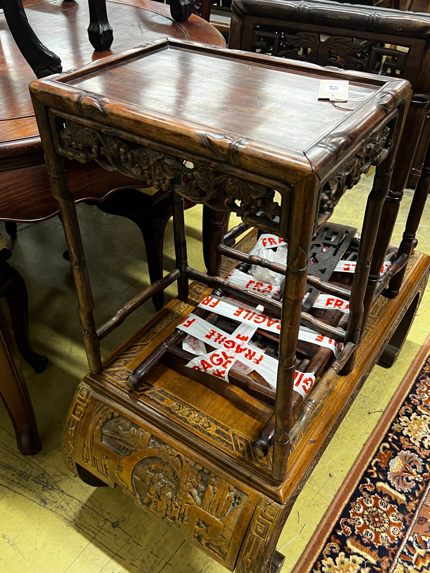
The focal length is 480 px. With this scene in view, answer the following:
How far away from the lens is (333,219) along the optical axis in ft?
7.93

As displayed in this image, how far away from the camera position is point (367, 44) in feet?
3.43

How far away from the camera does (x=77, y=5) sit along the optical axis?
78.1 inches

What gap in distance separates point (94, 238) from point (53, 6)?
950 mm

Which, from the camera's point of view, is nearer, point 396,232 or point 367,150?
point 367,150

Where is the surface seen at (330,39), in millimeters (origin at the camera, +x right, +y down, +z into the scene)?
(257, -548, 1067)

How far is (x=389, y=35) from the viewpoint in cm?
100

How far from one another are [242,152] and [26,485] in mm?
1106

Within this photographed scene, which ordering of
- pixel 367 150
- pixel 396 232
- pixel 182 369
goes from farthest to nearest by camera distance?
1. pixel 396 232
2. pixel 182 369
3. pixel 367 150

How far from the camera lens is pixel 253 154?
2.05 ft

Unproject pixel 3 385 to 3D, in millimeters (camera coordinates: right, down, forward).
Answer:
(-538, 251, 1227)

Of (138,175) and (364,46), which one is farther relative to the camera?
(364,46)

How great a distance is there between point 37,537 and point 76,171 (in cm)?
89

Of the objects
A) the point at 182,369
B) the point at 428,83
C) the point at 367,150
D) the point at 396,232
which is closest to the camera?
the point at 367,150

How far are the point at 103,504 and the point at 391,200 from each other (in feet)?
3.50

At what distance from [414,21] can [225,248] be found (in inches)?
28.4

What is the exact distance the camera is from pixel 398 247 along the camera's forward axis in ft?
5.06

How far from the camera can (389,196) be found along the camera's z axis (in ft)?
3.88

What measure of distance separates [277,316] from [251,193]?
74 cm

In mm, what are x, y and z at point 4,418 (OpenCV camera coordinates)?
(-637, 398, 1456)

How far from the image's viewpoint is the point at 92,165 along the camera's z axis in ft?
3.52

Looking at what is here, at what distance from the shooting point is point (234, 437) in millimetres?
1056

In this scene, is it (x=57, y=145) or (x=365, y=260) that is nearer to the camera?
(x=57, y=145)
